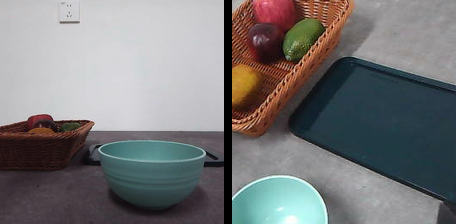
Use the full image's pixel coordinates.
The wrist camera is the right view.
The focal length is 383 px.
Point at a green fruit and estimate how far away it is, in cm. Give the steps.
Position in the image: (303, 38)
Endpoints: (284, 55), (319, 20)
Span in the image = √((319 − 284)² + (55 − 20)²) = 49 px
Actual span ≈ 7.5 cm
Depth = focal length × actual span / span in the image = 383 × 7.5 / 49 = 58.6 cm
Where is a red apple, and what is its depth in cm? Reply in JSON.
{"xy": [275, 7], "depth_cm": 61.2}
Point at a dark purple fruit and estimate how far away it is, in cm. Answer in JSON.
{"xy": [265, 40], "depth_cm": 58.3}
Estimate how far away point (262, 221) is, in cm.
44.2
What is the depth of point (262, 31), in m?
0.585
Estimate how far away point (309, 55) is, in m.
0.535
